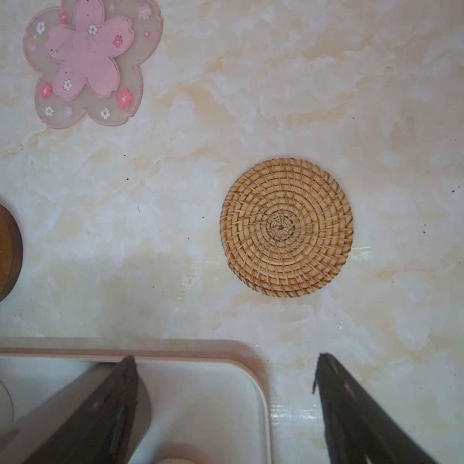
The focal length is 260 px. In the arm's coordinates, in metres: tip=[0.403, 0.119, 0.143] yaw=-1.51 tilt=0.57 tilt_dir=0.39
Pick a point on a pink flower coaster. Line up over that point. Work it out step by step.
Pink flower coaster: pixel (90, 41)
Where the gripper would land: (254, 295)
Gap right in the picture ≈ -0.162 m
Gap up in the picture ≈ 0.232 m
Picture right, in the arm's axes = (cos(yaw), sin(yaw)) = (cos(-1.51), sin(-1.51)) = (0.061, -0.998)
Picture up, in the arm's axes = (-sin(yaw), cos(yaw)) = (0.998, 0.061)
Move = gap right × picture right + gap up × picture up = -0.162 × (0.061, -0.998) + 0.232 × (0.998, 0.061) = (0.222, 0.176) m
Target = tip + move = (0.403, 0.119) + (0.222, 0.176) = (0.625, 0.295) m
Distance to move = √(0.222² + 0.176²) = 0.283 m
Lined up before moving (within 0.02 m)? 0.283 ≥ 0.02, so no
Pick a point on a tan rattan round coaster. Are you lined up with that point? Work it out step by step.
Tan rattan round coaster: pixel (286, 215)
Where the gripper would land: (254, 295)
Gap right in the picture ≈ 0.027 m
Gap up in the picture ≈ 0.063 m
Picture right, in the arm's axes = (cos(yaw), sin(yaw)) = (cos(-1.51), sin(-1.51)) = (0.061, -0.998)
Picture up, in the arm's axes = (-sin(yaw), cos(yaw)) = (0.998, 0.061)
Move = gap right × picture right + gap up × picture up = 0.027 × (0.061, -0.998) + 0.063 × (0.998, 0.061) = (0.065, -0.023) m
Target = tip + move = (0.403, 0.119) + (0.065, -0.023) = (0.468, 0.096) m
Distance to move = √(0.065² + (-0.023)²) = 0.069 m
Lined up (within 0.02 m)? 0.069 ≥ 0.02, so no
